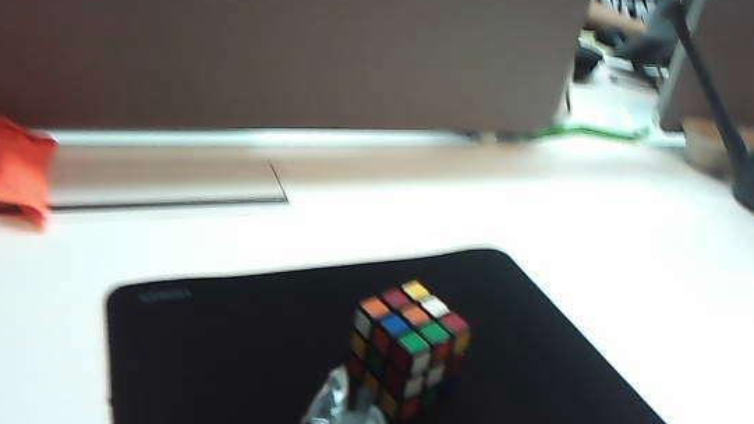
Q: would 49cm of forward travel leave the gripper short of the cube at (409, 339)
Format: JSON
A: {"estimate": false}
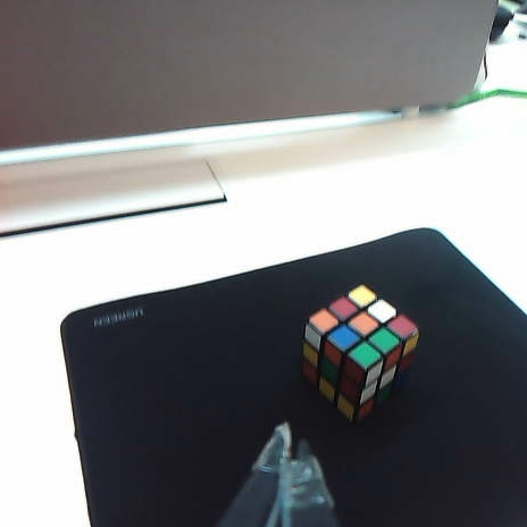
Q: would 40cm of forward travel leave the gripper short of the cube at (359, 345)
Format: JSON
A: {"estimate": false}
